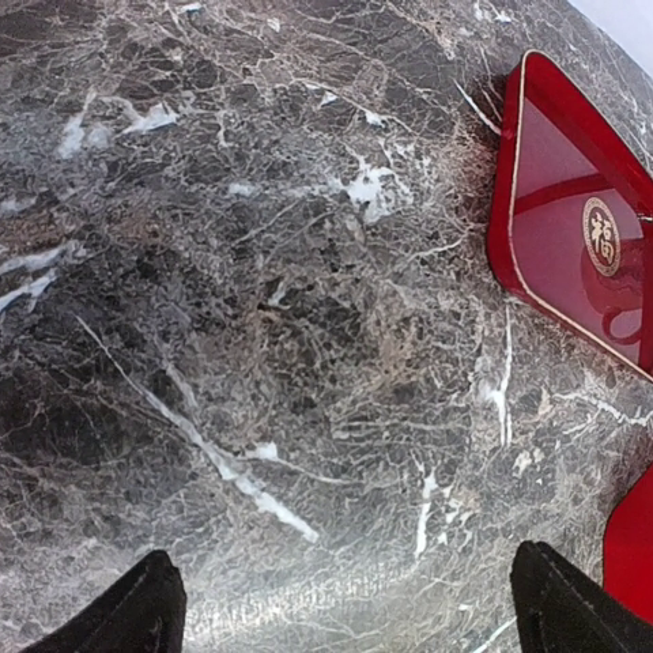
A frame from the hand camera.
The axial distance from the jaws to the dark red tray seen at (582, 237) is 20.9cm.
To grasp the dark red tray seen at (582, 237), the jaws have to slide right.
